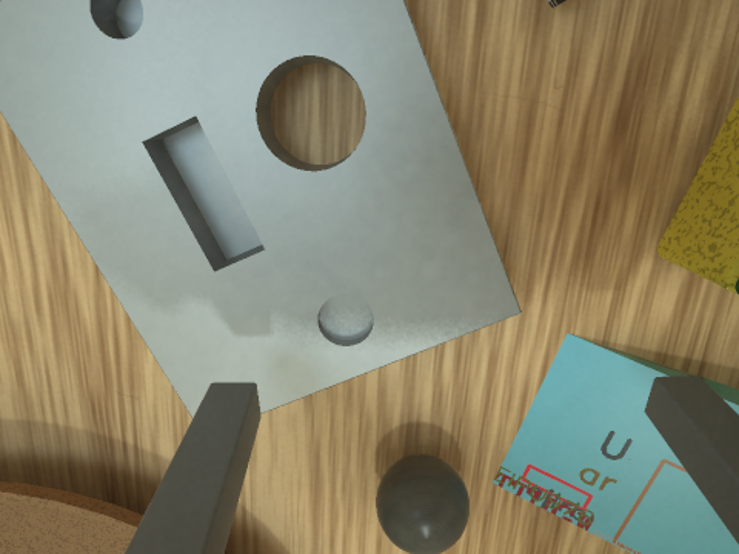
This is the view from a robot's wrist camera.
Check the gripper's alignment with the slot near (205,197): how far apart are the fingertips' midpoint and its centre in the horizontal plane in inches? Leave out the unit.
3
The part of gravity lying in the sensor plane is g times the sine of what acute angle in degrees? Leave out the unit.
18
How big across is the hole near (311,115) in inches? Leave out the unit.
1
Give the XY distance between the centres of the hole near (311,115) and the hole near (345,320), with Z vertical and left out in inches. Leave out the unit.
2
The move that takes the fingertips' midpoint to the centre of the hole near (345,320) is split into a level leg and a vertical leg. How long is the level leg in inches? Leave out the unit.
1
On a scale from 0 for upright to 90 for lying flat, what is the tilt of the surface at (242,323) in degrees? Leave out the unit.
90
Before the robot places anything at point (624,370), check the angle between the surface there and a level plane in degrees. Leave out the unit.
19
